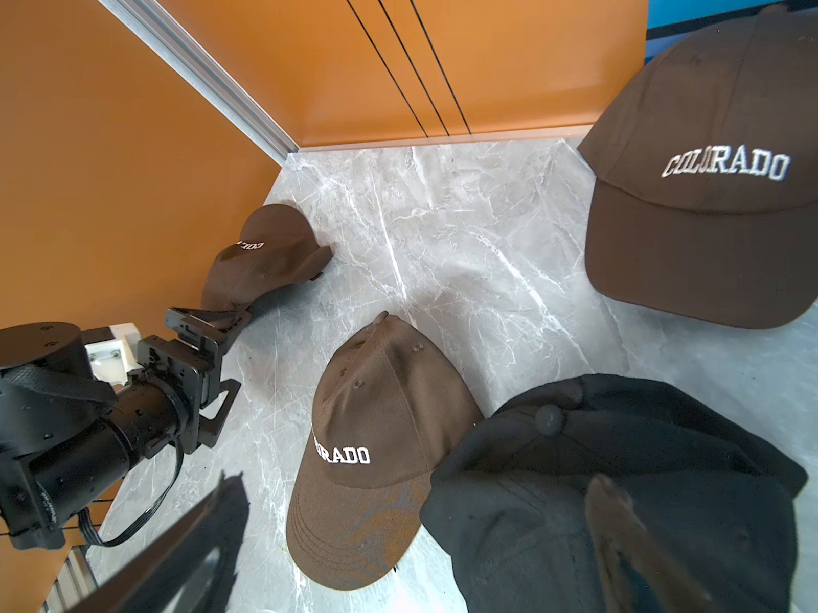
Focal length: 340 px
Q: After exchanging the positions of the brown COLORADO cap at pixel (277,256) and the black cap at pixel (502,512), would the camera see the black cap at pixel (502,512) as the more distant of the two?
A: yes
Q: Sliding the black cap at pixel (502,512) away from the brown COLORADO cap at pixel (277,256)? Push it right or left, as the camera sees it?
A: right
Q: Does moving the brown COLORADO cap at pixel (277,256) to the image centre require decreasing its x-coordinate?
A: no
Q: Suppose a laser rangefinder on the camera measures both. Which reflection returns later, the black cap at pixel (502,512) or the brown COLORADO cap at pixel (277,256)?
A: the brown COLORADO cap
